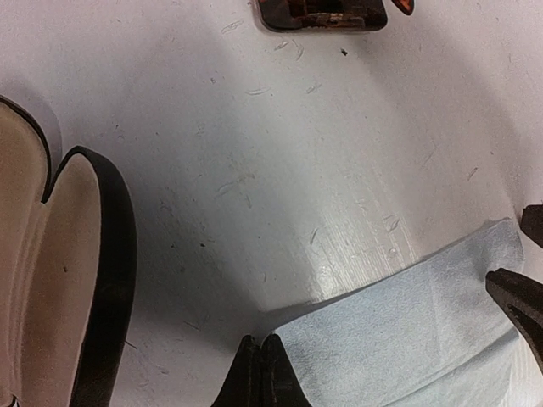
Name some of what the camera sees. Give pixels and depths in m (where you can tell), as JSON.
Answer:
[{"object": "black oval case", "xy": [92, 280]}, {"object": "light blue cloth", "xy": [416, 331], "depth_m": 0.099}, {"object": "sunglasses", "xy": [322, 12], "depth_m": 0.070}]

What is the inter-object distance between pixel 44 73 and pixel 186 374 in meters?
0.130

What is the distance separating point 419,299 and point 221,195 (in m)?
0.085

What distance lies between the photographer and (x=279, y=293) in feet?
0.312

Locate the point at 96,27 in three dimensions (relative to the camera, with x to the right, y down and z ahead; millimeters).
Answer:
(-63, -64, 83)

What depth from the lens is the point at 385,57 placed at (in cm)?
9.0

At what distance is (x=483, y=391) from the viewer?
10.6 centimetres

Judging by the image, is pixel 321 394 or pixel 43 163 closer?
pixel 43 163

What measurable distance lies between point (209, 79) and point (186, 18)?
0.086 ft

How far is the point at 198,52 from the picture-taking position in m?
0.087

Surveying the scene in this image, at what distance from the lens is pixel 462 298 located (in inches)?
3.92

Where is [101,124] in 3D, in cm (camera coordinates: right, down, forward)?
(-5.6, -2.6, 8.7)

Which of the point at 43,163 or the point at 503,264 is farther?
the point at 503,264

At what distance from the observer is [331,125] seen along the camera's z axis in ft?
0.299

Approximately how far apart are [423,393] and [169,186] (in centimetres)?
14.6

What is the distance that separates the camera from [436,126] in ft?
0.305

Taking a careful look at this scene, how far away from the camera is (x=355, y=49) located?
89mm
